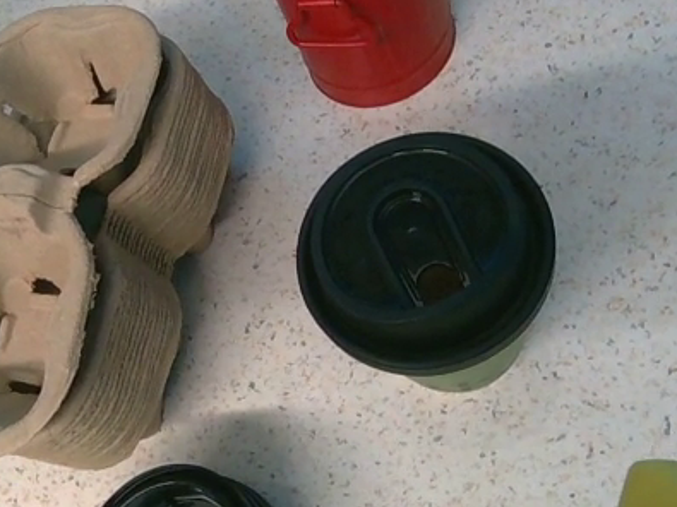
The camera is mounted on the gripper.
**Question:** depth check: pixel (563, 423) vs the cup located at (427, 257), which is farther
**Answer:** pixel (563, 423)

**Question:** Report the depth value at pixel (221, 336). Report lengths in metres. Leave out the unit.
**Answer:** 0.368

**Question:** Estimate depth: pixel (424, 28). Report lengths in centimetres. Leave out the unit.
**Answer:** 35.9

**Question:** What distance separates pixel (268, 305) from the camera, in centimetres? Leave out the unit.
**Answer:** 36.8

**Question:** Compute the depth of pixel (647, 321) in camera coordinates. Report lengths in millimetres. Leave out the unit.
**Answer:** 313

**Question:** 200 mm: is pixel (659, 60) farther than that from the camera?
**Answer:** Yes.

